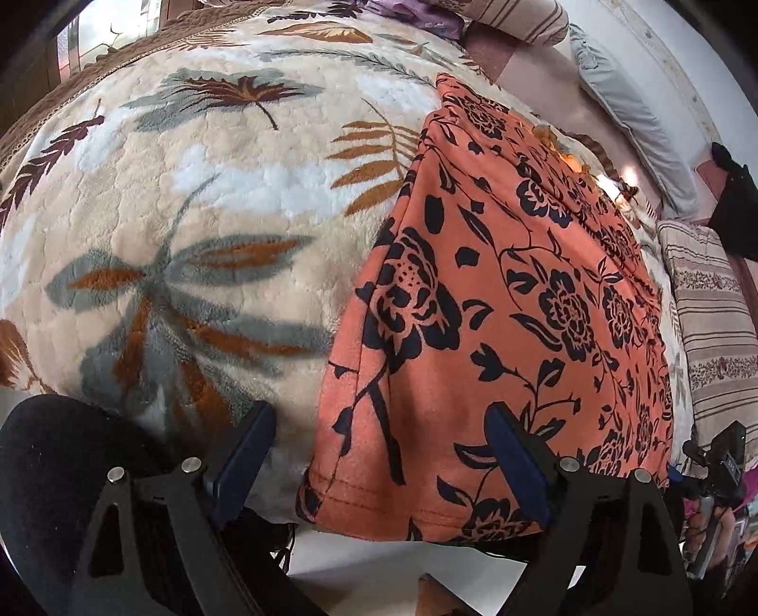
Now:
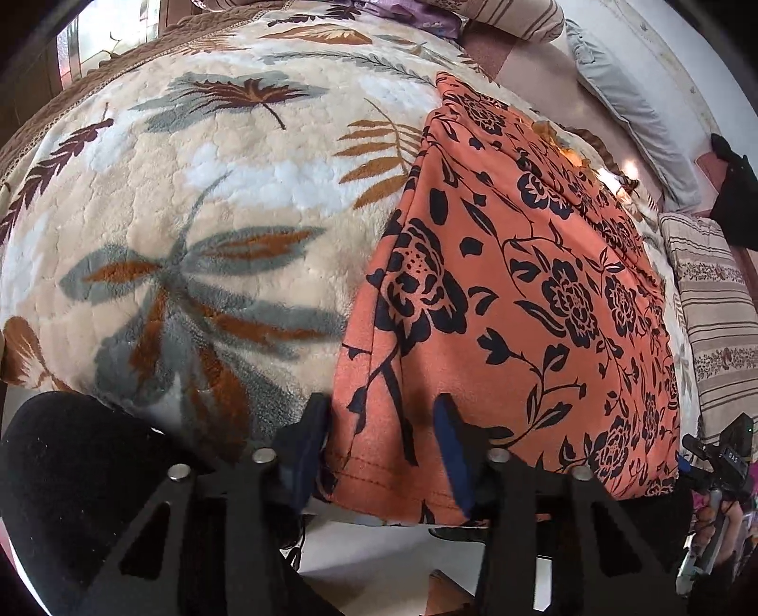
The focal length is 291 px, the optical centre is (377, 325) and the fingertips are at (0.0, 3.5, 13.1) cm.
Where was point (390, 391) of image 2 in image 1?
[377, 412]
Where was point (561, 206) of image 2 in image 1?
[560, 214]
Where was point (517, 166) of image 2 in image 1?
[517, 172]
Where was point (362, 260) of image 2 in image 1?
[351, 271]
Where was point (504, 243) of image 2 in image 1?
[501, 253]
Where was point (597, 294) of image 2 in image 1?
[594, 305]
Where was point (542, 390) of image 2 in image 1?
[535, 406]
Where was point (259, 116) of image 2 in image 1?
[251, 116]
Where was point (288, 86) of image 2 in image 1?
[283, 84]
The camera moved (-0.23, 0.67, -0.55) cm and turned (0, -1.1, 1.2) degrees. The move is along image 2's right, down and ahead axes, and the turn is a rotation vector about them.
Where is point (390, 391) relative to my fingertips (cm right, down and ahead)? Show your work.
Same point in image 1: (377, 412)
Lens distortion: too large to triangulate
Depth ~ 10.6 cm
Right of the camera = (x - centre x) * depth / focal length = (390 - 377) * 10.6 / 291 = 0.5 cm
Down from the camera = (y - centre y) * depth / focal length = (391 - 325) * 10.6 / 291 = 2.4 cm
Offset = (right, down, depth) - fingertips = (0.5, 2.4, 10.6) - (0.0, 3.5, 13.1) = (0.5, -1.1, -2.5) cm
Between the fingers? maybe
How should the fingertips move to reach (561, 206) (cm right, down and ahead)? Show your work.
Same point in image 1: (560, 214)
Lens distortion: too large to triangulate
Depth ~ 20.8 cm
Right of the camera ~ 16.5 cm
Down from the camera ~ -10.8 cm
Offset = (right, down, depth) - fingertips = (16.5, -10.8, 20.8) - (0.0, 3.5, 13.1) = (16.5, -14.3, 7.7) cm
Between the fingers? no
